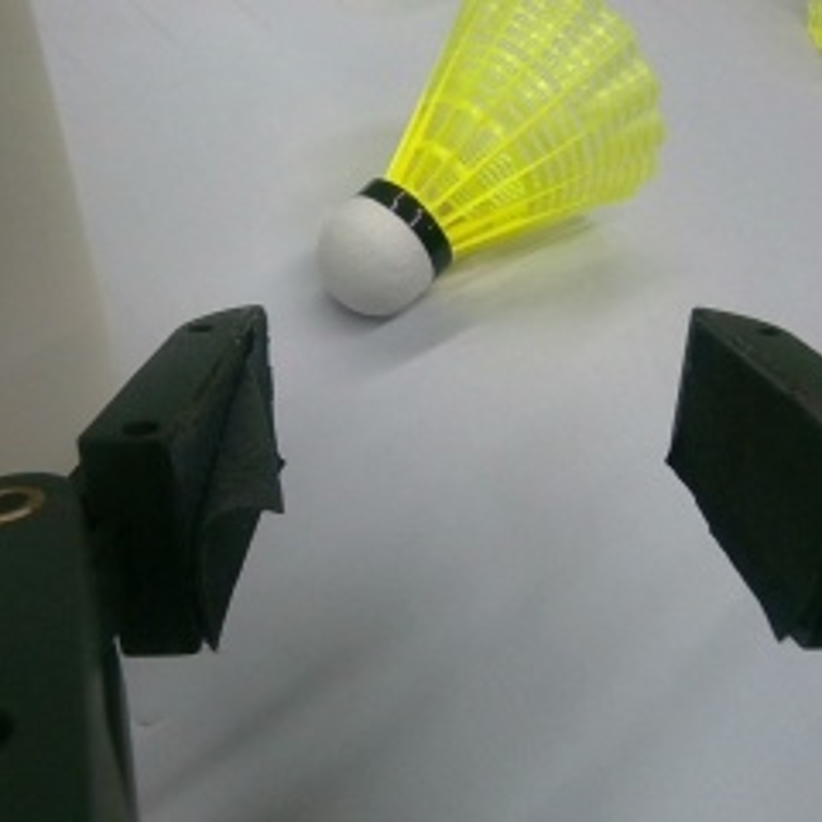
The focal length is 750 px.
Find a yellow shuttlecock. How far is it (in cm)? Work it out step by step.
Location: (536, 128)
Opposite edges: (360, 192), (639, 52)
Size in pixels = √((639 - 360)² + (192 - 52)²) = 312 px
True size ≈ 6.8 cm
Depth = focal length · true size / size in pixels = 750 · 6.8 / 312 = 16.3 cm
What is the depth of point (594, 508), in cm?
15.9
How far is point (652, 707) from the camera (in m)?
0.137
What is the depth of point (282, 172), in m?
0.202
